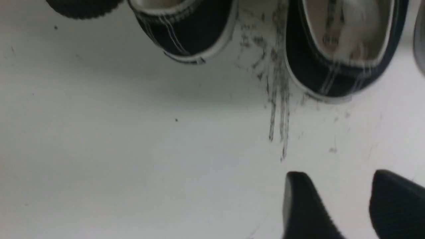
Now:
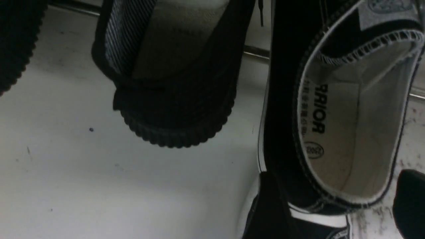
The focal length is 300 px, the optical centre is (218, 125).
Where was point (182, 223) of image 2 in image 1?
[131, 102]
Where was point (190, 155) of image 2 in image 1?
[137, 46]
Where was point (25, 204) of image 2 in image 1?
[18, 91]
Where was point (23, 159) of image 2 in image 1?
[14, 57]
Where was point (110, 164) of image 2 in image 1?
[75, 57]
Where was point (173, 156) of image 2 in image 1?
[124, 48]
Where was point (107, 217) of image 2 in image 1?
[75, 98]
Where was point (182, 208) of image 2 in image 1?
[131, 90]
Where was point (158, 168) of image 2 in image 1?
[112, 58]
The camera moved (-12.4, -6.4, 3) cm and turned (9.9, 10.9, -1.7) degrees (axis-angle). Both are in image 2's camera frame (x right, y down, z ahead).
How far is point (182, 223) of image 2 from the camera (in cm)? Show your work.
Same point in image 1: (131, 102)
Lens distortion: small
Corrected for the turn = (131, 102) rotated by (-9.9, -10.9, 1.7) degrees = (64, 151)
Shift in x = 64 - 182 = -118 px
Pixels from centre = 64 - 218 = -154 px
Depth = (focal length * move right - pixels from centre * move ahead) / shift = (300 * (-12.4) - (-154) * 3) / (-118) = (-3720 - (-462)) / (-118) = -3258 / (-118) = 27.6 cm
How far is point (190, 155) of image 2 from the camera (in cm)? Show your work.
Same point in image 1: (137, 46)
Lens distortion: small
Corrected for the turn = (137, 46) rotated by (-9.9, -10.9, 1.7) degrees = (77, 93)
Shift in x = 77 - 190 = -113 px
Pixels from centre = 77 - 218 = -141 px
Depth = (focal length * move right - pixels from centre * move ahead) / shift = (300 * (-12.4) - (-141) * 3) / (-113) = (-3720 - (-423)) / (-113) = -3297 / (-113) = 29.2 cm
